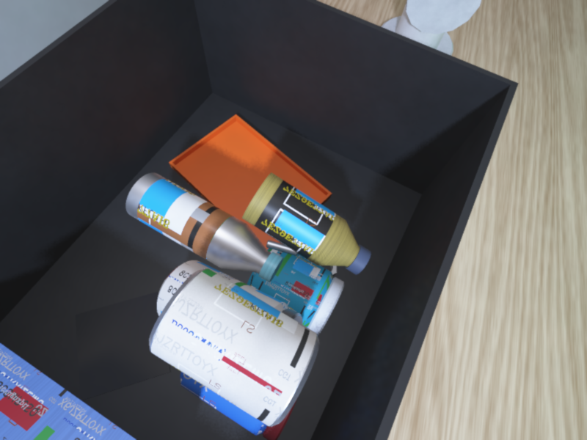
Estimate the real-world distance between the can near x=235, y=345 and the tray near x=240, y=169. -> Approximately 0.337 m.
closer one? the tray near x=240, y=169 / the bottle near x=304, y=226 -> The bottle.
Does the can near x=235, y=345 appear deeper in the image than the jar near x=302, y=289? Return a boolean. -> False
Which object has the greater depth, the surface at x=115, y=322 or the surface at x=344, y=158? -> The surface at x=344, y=158.
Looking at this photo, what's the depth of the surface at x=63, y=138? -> Approximately 0.374 m.
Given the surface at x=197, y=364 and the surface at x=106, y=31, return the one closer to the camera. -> The surface at x=197, y=364.
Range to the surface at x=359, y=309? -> Approximately 0.450 m.
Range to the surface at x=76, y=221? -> Approximately 0.450 m.
